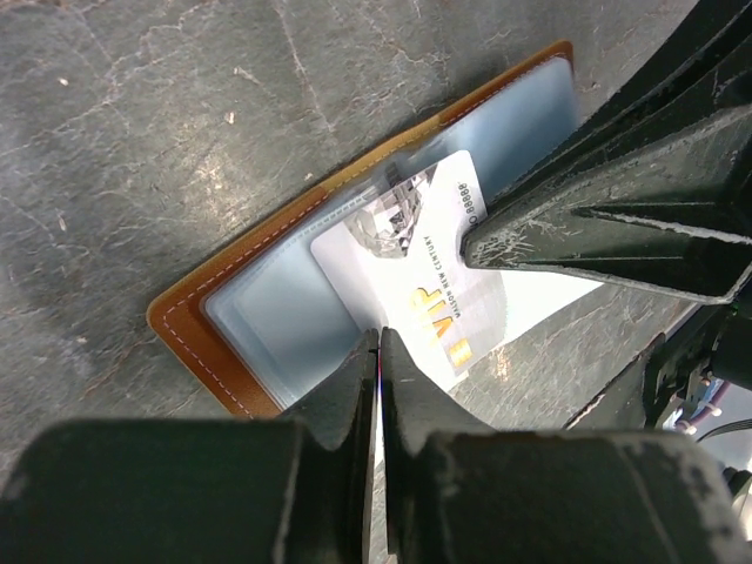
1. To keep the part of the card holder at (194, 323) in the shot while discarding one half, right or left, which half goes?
right
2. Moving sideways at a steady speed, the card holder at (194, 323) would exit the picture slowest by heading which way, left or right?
right
